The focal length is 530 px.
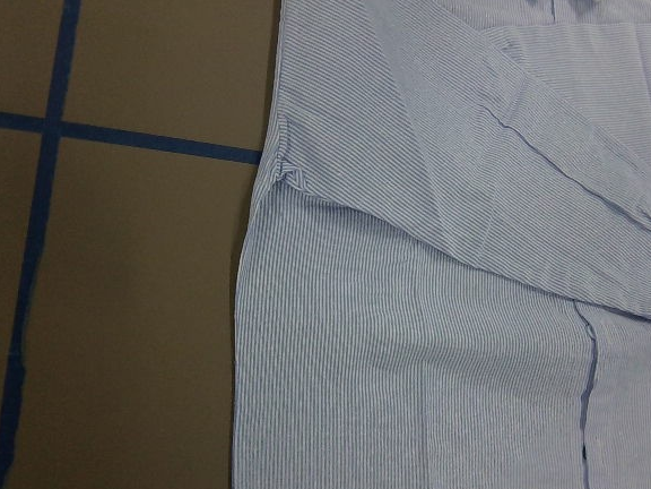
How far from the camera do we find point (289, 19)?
1.275ft

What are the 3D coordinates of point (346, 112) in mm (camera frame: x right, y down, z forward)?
(15, -96, 387)

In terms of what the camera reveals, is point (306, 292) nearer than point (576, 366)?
Yes

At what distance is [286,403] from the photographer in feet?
1.095

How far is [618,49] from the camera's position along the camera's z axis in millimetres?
478

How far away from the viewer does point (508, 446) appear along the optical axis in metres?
0.373

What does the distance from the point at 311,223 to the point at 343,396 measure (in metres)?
0.118

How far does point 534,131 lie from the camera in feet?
1.423

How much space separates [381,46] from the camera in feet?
1.332

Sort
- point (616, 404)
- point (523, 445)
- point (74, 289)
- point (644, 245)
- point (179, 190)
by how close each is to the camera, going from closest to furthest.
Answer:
point (74, 289), point (179, 190), point (523, 445), point (616, 404), point (644, 245)

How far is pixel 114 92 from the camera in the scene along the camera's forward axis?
34.1cm

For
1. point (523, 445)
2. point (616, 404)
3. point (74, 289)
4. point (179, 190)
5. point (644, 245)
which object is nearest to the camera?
point (74, 289)

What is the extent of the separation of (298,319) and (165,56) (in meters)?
0.196

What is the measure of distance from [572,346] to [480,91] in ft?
0.706

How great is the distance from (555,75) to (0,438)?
18.95 inches

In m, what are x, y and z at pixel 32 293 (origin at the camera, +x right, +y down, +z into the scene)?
(-0.168, 0.028, 0.305)

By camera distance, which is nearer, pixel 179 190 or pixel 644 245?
pixel 179 190

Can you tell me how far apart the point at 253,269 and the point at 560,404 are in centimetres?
25.3

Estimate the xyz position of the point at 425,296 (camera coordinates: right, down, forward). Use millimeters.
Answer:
(72, 37, 377)

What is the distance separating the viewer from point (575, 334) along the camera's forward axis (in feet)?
1.324

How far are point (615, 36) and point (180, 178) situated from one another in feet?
1.358

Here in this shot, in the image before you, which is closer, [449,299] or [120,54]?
[120,54]

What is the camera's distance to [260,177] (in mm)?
351
